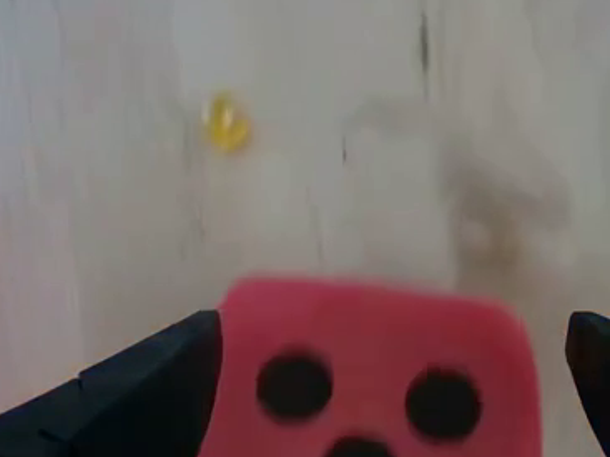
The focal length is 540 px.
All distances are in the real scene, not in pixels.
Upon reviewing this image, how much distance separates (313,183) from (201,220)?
47 millimetres

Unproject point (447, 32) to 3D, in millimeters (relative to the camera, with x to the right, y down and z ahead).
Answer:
(61, -83, 227)

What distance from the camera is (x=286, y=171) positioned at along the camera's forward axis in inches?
8.69

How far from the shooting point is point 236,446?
8.02 inches

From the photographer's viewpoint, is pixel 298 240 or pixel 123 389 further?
pixel 298 240

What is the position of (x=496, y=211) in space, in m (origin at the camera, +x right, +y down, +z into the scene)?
(0.077, -0.007, 0.214)

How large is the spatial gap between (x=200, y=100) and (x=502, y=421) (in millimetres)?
176

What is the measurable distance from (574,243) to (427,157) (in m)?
0.068

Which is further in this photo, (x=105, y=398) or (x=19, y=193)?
(x=19, y=193)

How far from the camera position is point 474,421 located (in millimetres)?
200

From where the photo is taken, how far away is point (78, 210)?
0.223 metres

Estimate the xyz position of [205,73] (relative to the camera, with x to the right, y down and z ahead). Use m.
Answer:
(-0.041, -0.065, 0.229)

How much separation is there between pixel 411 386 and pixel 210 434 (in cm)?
7.9

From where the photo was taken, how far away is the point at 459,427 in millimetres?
200

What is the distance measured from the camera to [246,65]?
9.02 inches

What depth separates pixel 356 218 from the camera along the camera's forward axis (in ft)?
0.709

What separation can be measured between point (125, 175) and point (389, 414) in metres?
0.142

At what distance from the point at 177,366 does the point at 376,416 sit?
0.445ft

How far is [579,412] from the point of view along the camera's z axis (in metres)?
0.199

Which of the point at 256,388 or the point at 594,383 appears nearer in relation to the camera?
the point at 594,383

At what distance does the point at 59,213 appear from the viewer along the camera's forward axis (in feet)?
0.732
